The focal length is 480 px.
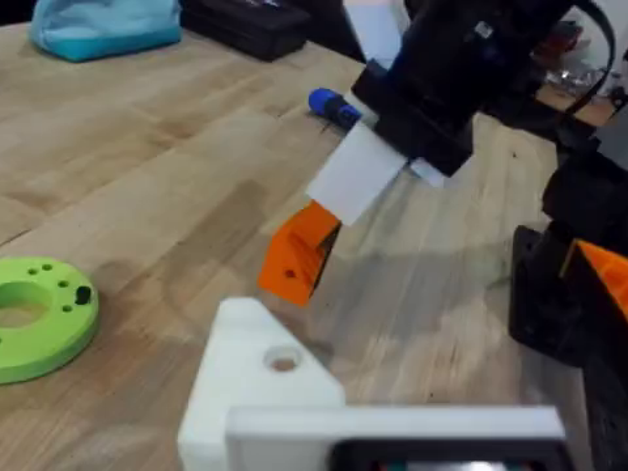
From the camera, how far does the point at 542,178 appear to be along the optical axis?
71.8 centimetres

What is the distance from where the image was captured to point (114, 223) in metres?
0.402

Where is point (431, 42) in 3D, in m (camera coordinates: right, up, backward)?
(0.054, 0.089, -0.218)

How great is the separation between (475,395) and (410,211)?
24.0 centimetres

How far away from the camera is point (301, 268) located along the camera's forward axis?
1.030 feet

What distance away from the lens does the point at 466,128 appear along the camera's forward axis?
0.241 m

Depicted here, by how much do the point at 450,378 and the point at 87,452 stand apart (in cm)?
24.7

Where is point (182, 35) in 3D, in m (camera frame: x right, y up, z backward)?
(-0.209, 0.320, -0.781)

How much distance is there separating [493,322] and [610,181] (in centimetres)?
15.6

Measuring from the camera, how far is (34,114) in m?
0.497

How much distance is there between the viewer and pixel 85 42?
23.70 inches

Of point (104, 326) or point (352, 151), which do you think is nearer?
point (352, 151)

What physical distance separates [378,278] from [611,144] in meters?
0.225

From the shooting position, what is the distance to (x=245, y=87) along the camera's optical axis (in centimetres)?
69.0

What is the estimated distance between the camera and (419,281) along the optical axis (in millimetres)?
443

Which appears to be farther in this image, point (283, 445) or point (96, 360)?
point (96, 360)

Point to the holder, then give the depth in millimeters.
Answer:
(254,380), 106 millimeters

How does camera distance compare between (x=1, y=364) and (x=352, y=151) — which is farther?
(x=1, y=364)
